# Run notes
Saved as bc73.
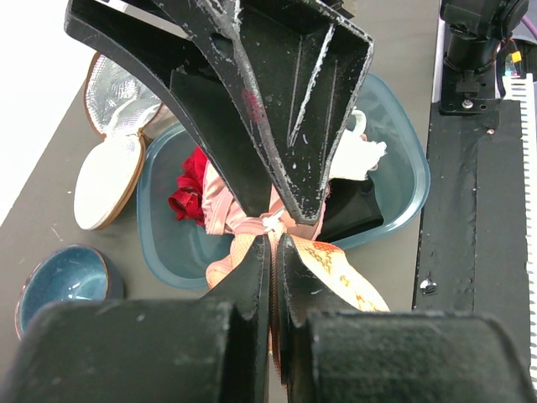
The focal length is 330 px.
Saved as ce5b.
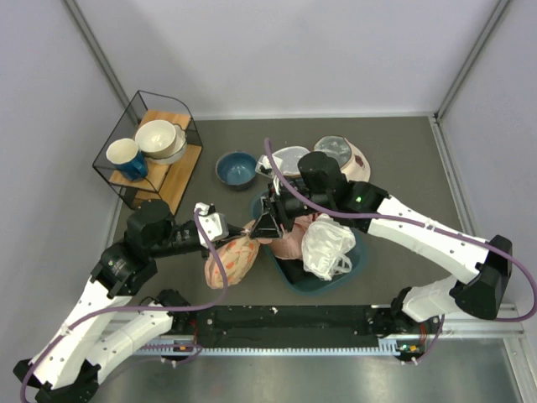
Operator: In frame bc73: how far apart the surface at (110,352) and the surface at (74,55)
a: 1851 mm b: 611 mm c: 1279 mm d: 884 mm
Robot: d: 884 mm
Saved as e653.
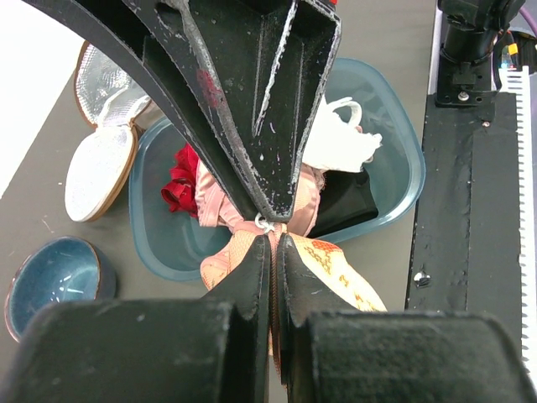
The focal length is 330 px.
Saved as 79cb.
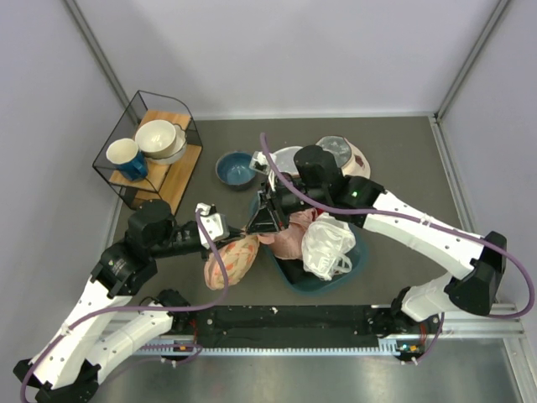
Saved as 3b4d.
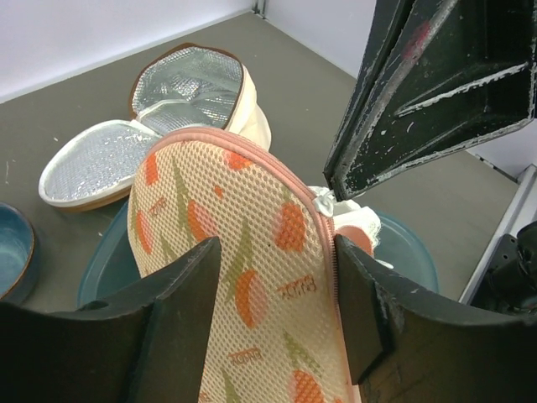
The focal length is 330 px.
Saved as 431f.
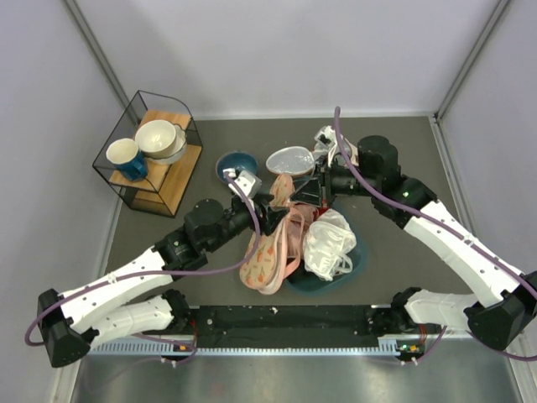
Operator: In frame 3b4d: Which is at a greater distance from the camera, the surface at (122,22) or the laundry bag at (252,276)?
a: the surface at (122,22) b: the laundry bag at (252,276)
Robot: a: the surface at (122,22)
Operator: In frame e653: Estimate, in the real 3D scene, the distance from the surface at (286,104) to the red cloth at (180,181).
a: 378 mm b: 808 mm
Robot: a: 378 mm
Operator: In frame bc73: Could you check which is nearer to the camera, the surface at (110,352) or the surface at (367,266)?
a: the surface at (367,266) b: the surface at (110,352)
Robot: b: the surface at (110,352)
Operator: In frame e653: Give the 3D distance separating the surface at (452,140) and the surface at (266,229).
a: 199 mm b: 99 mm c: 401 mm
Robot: c: 401 mm
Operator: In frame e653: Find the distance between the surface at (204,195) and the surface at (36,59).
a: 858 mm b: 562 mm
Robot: b: 562 mm
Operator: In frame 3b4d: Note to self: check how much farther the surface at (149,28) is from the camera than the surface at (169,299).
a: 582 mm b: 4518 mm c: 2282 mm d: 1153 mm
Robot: a: 582 mm
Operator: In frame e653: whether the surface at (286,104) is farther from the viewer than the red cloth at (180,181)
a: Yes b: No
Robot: b: No
